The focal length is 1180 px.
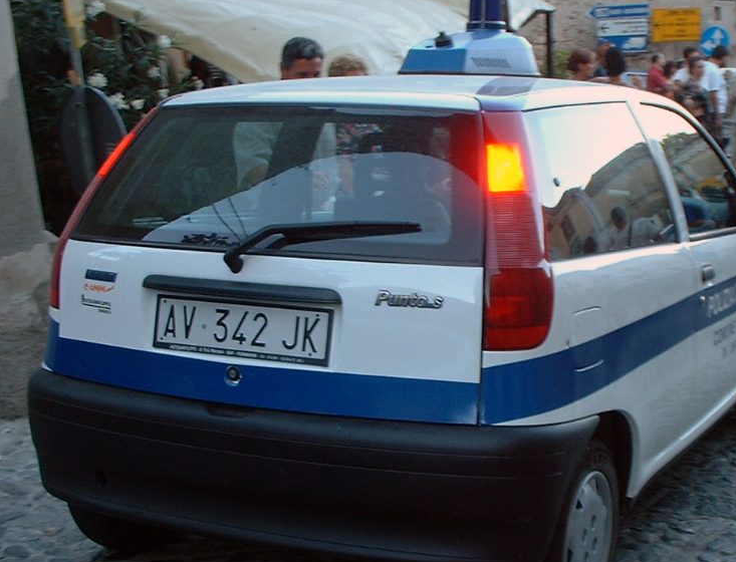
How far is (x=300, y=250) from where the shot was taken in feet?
10.6

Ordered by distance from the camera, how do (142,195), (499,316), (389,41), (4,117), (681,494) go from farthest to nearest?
(389,41) → (4,117) → (681,494) → (142,195) → (499,316)

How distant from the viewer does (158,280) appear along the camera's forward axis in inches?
133

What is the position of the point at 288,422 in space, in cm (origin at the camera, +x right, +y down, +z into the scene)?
(-21, 37, 313)

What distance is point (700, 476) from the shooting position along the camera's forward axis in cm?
492

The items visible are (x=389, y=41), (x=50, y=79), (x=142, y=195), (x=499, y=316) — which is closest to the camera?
(x=499, y=316)

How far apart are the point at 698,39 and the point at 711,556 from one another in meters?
27.2

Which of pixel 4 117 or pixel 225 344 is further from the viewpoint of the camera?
pixel 4 117

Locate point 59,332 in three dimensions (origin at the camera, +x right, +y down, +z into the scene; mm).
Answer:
(-934, 158, 3626)

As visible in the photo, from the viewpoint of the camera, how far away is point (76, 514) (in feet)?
13.0

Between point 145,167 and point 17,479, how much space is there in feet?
6.17

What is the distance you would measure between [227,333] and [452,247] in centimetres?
67

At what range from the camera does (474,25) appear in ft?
22.3

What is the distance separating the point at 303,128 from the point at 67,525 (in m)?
1.92

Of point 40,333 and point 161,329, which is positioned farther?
point 40,333

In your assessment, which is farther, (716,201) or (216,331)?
(716,201)

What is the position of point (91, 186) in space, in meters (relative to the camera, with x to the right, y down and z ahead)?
(-0.88, -0.30, 3.80)

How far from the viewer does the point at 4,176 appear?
584 centimetres

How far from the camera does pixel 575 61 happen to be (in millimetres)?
10542

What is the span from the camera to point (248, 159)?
356cm

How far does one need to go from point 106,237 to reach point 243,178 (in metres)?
0.46

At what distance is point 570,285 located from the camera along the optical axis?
3213mm

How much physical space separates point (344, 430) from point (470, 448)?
1.10 feet
